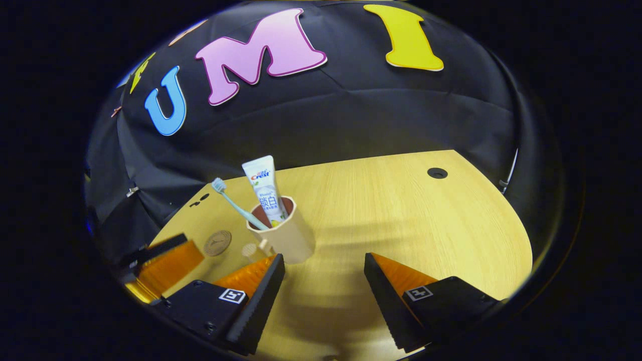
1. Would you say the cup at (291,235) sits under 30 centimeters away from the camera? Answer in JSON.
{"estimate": true}
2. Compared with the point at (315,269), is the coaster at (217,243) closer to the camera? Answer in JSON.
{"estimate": false}
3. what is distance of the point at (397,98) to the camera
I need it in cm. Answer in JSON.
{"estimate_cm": 32.7}
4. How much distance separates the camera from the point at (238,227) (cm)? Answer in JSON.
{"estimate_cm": 35.2}
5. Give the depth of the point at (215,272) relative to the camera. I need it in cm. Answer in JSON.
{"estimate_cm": 22.9}
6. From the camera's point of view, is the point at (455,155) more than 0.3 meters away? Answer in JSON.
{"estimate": true}
